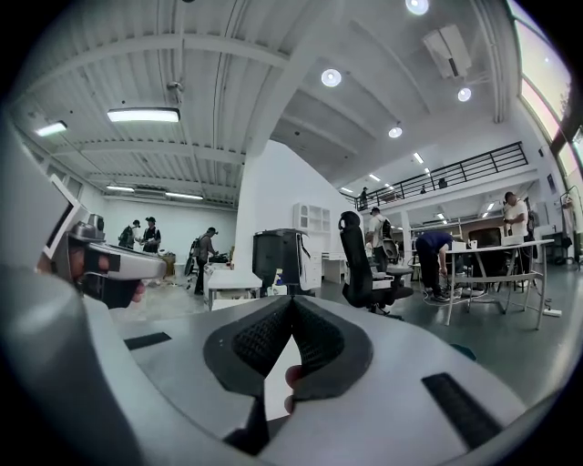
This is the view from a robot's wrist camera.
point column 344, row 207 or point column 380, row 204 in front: point column 344, row 207
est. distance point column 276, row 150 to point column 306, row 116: 2.92 metres
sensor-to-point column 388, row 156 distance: 5.10 metres
